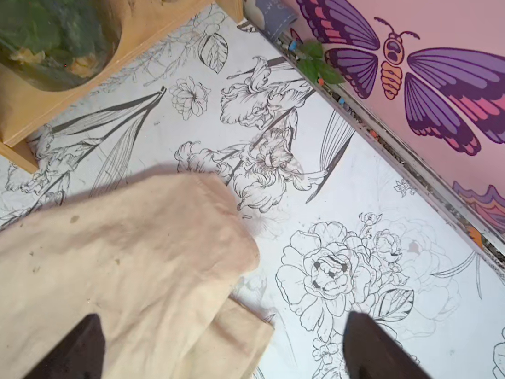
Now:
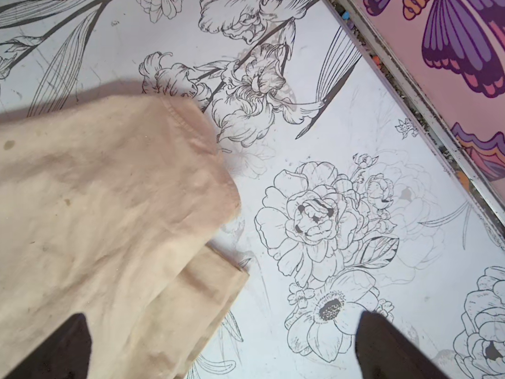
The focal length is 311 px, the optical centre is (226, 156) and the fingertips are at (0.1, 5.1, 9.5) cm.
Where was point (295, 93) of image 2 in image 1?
[302, 165]
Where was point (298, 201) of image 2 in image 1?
[314, 258]
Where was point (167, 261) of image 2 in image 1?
[199, 306]
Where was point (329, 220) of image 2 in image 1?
[344, 275]
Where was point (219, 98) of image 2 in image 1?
[239, 174]
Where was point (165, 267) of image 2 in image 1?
[197, 312]
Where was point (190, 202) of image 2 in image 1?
[217, 253]
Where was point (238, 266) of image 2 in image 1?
[263, 320]
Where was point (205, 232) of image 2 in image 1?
[230, 278]
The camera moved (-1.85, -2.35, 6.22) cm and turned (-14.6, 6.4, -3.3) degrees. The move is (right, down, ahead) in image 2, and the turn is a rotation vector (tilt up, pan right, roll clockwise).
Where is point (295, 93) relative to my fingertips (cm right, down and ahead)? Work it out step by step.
In image 1: (302, 165)
Lens distortion: small
Corrected for the turn = (302, 165) rotated by (14.6, -6.4, 3.3) degrees = (269, 89)
Shift in x = 269 - 295 = -26 px
Pixels from centre = 269 - 226 = 43 px
Depth = (focal length · move right - pixels from centre · move ahead) / shift = (311 · (-1.85) - 43 · 6.22) / (-26) = (-575.35 - 267.46) / (-26) = -842.81 / (-26) = 32.4 cm
Right of the camera ≈ 7.2 cm
Down from the camera ≈ -6.0 cm
From the fingertips = (right, down, depth) - fingertips = (7.2, -6.0, 32.4) - (0.1, 5.1, 9.5) = (7.1, -11.1, 22.9) cm
Between the fingers? no
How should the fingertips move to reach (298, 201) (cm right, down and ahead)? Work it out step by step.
In image 1: (314, 258)
Lens distortion: small
Corrected for the turn = (314, 258) rotated by (14.6, -6.4, 3.3) degrees = (271, 177)
Shift in x = 271 - 298 = -27 px
Pixels from centre = 271 - 226 = 45 px
Depth = (focal length · move right - pixels from centre · move ahead) / shift = (311 · (-1.85) - 45 · 6.22) / (-27) = (-575.35 - 279.9) / (-27) = -855.25 / (-27) = 31.7 cm
Right of the camera ≈ 7.4 cm
Down from the camera ≈ 4.3 cm
From the fingertips = (right, down, depth) - fingertips = (7.4, 4.3, 31.7) - (0.1, 5.1, 9.5) = (7.3, -0.8, 22.2) cm
Between the fingers? no
